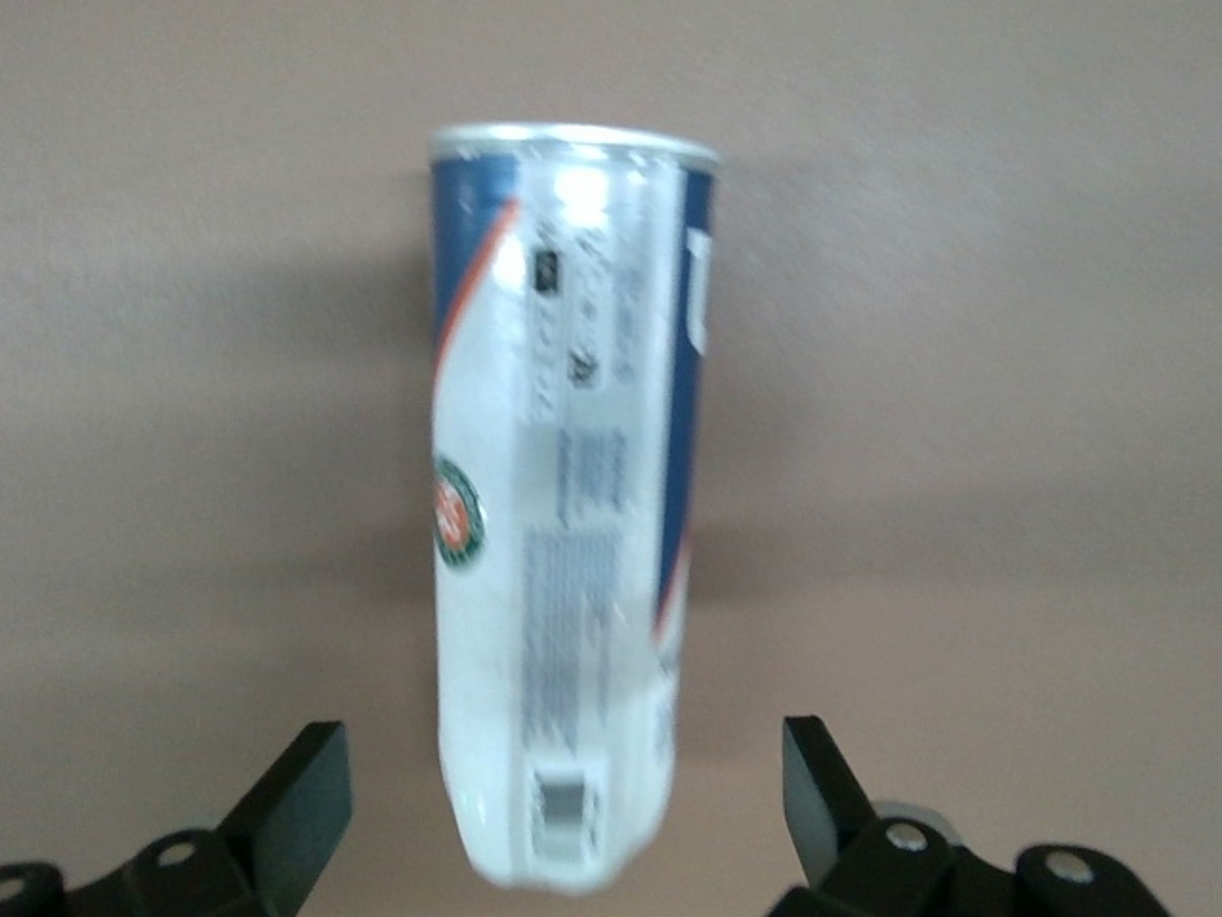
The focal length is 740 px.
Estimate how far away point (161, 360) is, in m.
0.250
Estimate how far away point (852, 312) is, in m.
0.236
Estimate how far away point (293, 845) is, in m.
0.123
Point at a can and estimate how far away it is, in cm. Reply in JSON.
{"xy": [569, 228], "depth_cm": 15.9}
